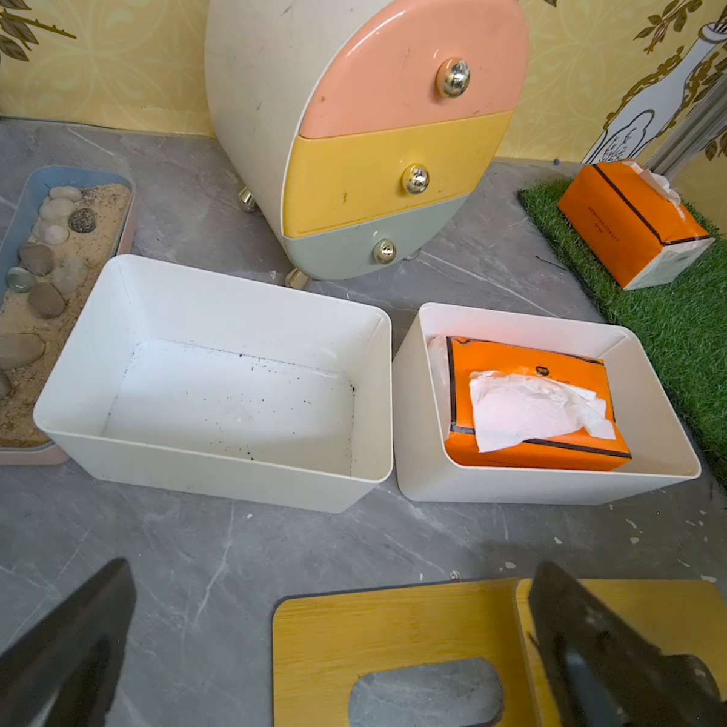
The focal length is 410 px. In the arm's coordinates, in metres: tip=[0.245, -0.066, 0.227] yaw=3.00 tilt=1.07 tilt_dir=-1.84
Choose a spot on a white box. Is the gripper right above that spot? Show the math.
White box: pixel (220, 385)
Where the gripper would land: (251, 620)
Offset right in the image ≈ -0.044 m
Offset up in the image ≈ 0.165 m
Image right, in the arm's axes = (cos(yaw), sin(yaw)) = (cos(3.00), sin(3.00)) = (-0.990, 0.141)
Image up, in the arm's axes = (-sin(yaw), cos(yaw)) = (-0.141, -0.990)
Move = offset right × image right + offset up × image up = -0.044 × (-0.990, 0.141) + 0.165 × (-0.141, -0.990) = (0.020, -0.170) m
Goal = tip + move = (0.245, -0.066) + (0.020, -0.170) = (0.265, -0.236) m
Distance to move = √(0.020² + (-0.170)²) = 0.171 m
Lined up (within 0.02 m)? 0.171 ≥ 0.02, so no
